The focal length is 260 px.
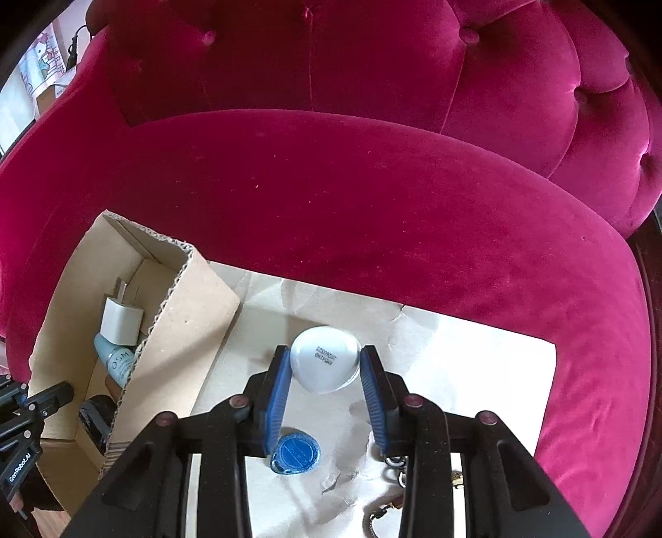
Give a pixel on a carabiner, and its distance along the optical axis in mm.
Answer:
(397,472), 120 mm

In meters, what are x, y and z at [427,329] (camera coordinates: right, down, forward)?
(0.062, 0.028, 0.148)

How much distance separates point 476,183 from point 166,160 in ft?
1.170

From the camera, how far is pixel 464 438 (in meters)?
0.064

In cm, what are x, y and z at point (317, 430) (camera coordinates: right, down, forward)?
(-0.6, 8.7, 13.4)

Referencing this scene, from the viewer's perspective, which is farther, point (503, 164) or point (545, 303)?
point (503, 164)

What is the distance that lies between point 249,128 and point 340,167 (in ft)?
0.468

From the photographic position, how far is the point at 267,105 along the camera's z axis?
0.965 ft

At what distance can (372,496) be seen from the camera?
0.373 feet

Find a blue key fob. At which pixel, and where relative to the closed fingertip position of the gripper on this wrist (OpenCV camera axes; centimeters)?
(296, 453), offset (-2.0, 6.3, -0.3)

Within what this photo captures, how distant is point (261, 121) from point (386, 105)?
0.518ft

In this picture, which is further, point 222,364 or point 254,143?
point 254,143

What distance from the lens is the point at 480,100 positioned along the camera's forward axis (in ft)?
0.665

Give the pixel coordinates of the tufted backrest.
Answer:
[372,62]

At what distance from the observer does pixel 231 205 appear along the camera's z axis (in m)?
0.202

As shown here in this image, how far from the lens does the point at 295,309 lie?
161mm

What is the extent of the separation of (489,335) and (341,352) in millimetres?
107

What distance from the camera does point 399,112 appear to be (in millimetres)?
258

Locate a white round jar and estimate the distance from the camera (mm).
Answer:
(324, 364), 117 mm

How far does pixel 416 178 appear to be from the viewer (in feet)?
0.683

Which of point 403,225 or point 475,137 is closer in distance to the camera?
point 403,225
